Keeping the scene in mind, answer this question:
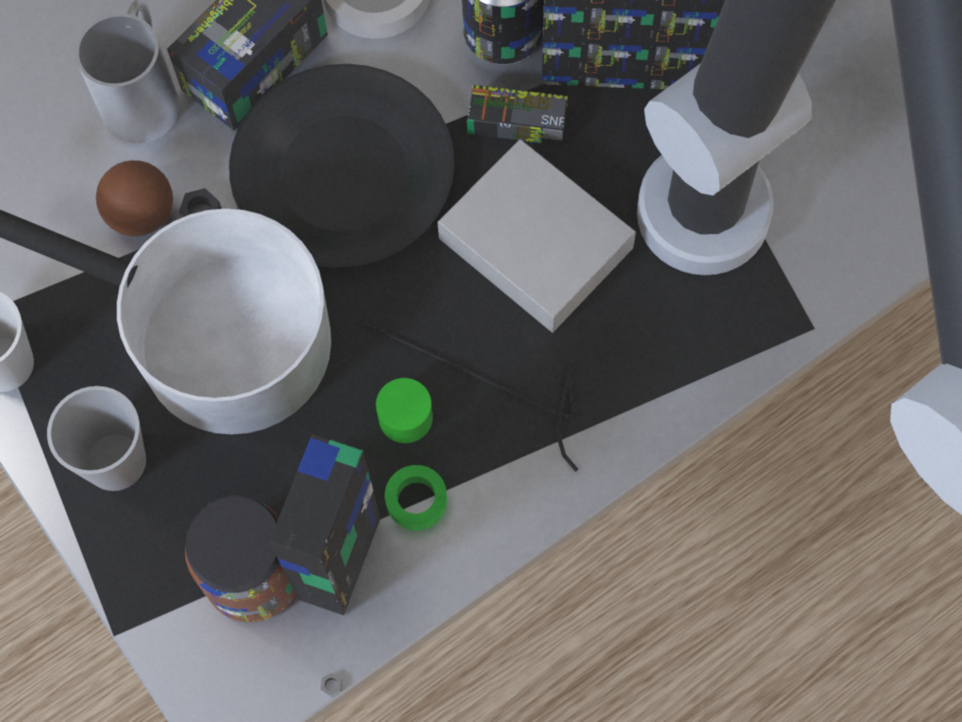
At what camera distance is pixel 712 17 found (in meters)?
1.520

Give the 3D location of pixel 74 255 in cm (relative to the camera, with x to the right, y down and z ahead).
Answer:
(-33.5, -8.7, 148.1)

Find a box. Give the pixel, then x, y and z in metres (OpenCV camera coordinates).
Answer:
(536, 235), at (0.048, -0.109, 1.552)

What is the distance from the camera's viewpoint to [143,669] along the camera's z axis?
57.70 inches

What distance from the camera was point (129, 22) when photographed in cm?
156.1

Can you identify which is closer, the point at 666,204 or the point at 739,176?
the point at 739,176

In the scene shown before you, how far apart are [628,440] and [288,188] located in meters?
0.380

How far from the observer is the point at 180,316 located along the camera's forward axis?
1.566 meters

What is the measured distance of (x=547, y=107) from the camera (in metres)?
1.606

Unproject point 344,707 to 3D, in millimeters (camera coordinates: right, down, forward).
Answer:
(-166, 421, 2181)

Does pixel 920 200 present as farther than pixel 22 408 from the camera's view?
No

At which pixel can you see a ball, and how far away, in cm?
(134,198), 154.1 cm

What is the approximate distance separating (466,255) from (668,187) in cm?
18.7

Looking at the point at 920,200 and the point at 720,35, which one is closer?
the point at 920,200

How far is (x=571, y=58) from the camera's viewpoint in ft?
5.239

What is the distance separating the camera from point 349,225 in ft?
5.231

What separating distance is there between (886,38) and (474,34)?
15.06 inches

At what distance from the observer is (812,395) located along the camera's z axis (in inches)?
90.93

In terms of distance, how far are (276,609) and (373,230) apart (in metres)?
0.350
